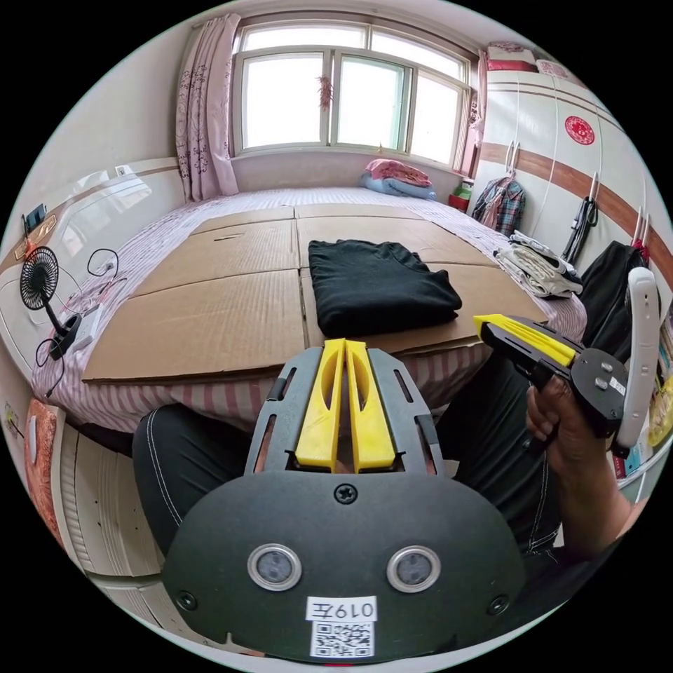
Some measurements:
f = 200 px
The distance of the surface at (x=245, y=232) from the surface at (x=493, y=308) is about 967 mm.
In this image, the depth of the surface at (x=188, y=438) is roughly 266 mm.
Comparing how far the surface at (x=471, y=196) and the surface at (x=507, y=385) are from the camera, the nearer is the surface at (x=507, y=385).
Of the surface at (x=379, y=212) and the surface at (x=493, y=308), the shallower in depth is the surface at (x=493, y=308).
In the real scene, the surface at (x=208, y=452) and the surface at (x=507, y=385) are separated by 623 mm, point to point.
